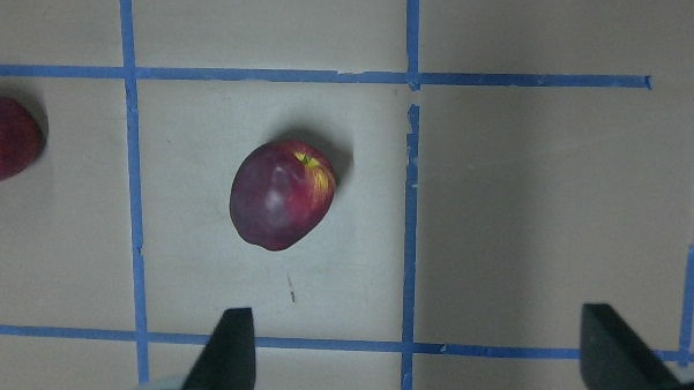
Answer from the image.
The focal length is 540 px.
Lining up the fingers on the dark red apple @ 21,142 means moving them 0.302 metres left and 0.011 metres up.
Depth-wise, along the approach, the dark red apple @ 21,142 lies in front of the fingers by 0.278 metres.
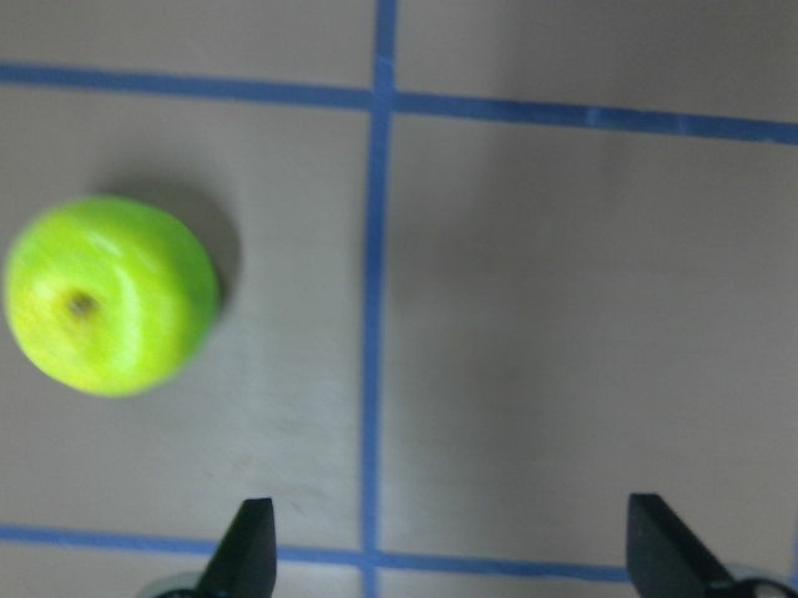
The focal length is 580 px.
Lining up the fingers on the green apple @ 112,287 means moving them 0.130 metres left and 0.054 metres up.
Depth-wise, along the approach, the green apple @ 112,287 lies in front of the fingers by 0.080 metres.
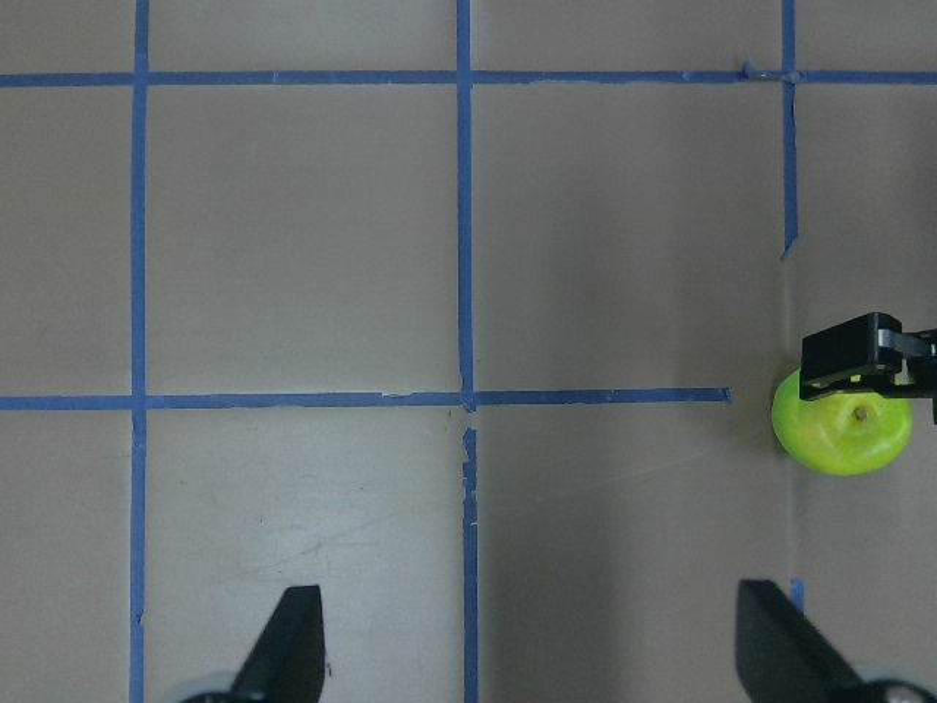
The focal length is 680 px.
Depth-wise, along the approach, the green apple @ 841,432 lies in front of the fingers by 0.277 metres.
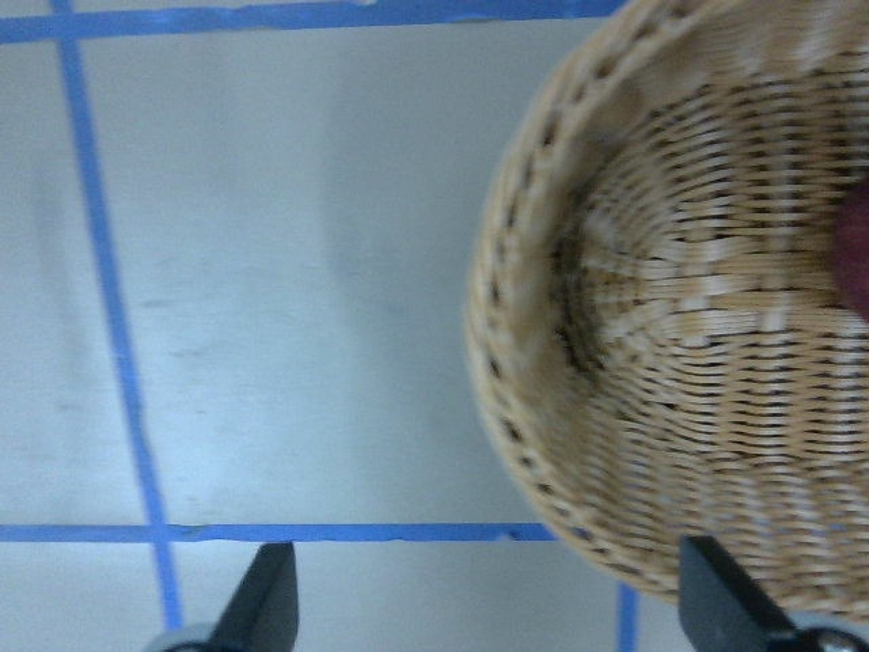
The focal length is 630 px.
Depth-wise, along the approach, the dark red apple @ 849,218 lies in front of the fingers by 0.094 metres.
